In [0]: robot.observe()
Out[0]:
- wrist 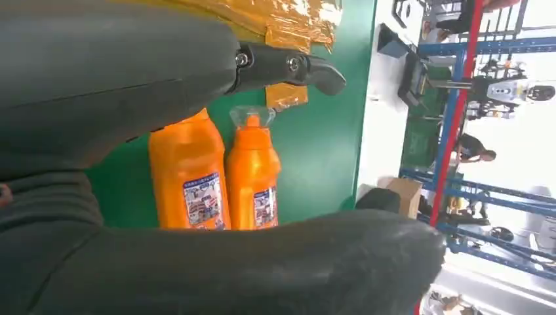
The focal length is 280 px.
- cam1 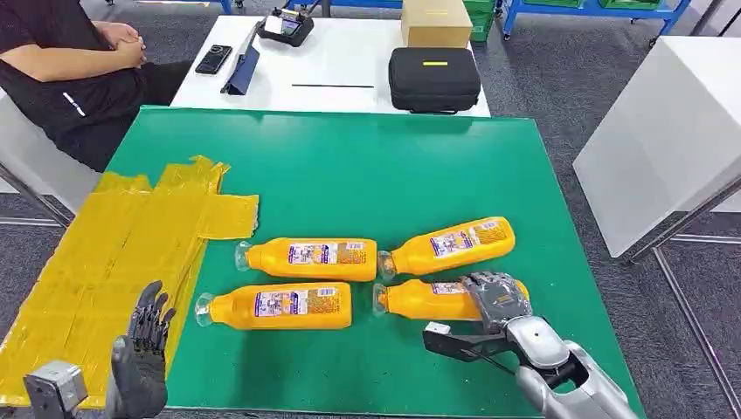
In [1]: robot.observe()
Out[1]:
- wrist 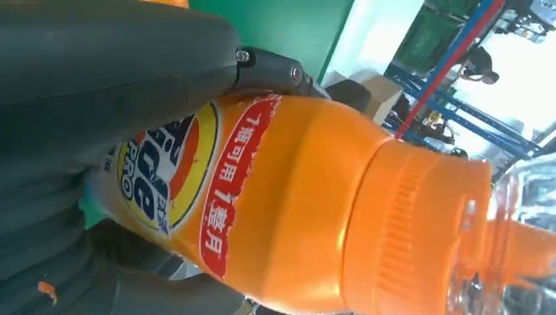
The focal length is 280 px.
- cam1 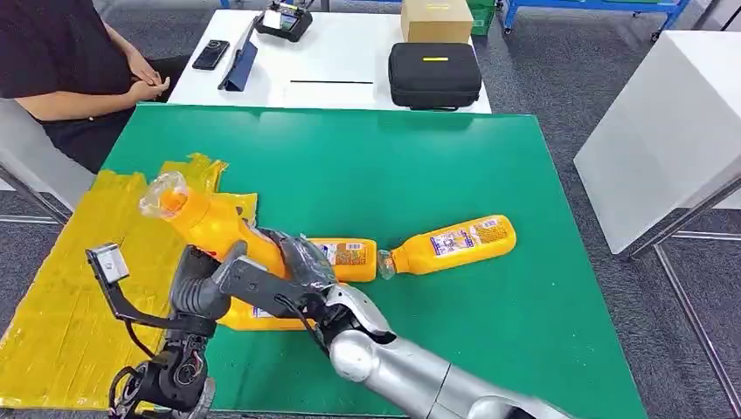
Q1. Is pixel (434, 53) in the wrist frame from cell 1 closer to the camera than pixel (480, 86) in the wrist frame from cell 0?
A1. Yep

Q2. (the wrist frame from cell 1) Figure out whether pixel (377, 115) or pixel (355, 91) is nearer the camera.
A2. Pixel (355, 91)

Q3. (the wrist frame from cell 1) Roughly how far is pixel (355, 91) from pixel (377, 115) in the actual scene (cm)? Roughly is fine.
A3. About 33cm

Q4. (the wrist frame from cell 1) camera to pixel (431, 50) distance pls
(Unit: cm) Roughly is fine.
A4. About 222cm

